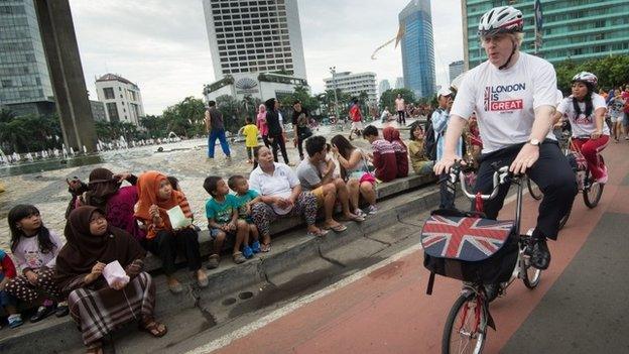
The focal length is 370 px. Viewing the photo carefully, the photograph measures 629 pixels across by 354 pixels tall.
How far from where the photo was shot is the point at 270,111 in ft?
30.7

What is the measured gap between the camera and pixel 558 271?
3484 millimetres

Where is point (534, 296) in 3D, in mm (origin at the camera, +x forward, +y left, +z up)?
(3125, -1879, -1015)

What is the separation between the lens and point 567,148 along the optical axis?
19.3 ft

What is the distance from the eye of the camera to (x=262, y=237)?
15.0 ft

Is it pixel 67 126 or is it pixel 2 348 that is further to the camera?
pixel 67 126

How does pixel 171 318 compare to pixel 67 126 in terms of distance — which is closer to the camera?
pixel 171 318

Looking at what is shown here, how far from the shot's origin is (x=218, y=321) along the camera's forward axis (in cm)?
348

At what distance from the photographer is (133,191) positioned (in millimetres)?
4148

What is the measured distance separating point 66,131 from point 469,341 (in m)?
28.3

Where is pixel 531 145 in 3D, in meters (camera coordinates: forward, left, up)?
(2.18, -1.29, 0.19)

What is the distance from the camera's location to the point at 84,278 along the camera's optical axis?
10.6ft

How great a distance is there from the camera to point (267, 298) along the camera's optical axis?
3807 millimetres

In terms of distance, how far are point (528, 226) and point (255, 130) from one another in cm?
725

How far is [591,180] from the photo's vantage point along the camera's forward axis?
16.9ft

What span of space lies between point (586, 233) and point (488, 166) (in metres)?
2.60

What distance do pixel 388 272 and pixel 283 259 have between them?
126 cm

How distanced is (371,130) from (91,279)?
15.7 ft

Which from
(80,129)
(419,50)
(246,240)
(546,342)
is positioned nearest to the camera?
(546,342)

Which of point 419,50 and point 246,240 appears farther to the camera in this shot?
point 419,50

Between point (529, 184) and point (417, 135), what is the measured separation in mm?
2010

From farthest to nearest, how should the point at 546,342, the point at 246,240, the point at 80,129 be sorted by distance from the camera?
the point at 80,129, the point at 246,240, the point at 546,342

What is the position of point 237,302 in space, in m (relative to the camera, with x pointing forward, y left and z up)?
(3.80, 0.80, -1.30)
